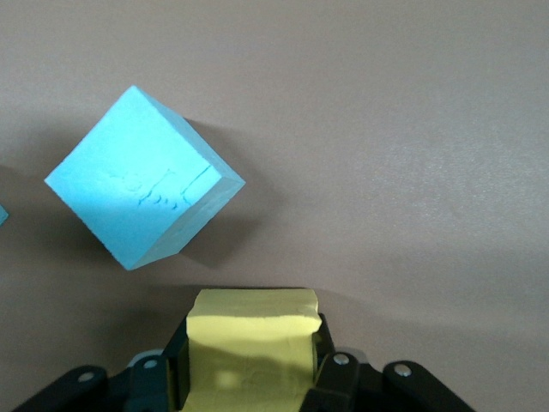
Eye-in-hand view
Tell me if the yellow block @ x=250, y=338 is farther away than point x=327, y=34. nope
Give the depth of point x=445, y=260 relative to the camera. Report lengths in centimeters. 19.4
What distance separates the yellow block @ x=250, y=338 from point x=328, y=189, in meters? 0.102
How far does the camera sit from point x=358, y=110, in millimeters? 197
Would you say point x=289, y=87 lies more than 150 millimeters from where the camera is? yep
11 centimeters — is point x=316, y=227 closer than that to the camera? nope
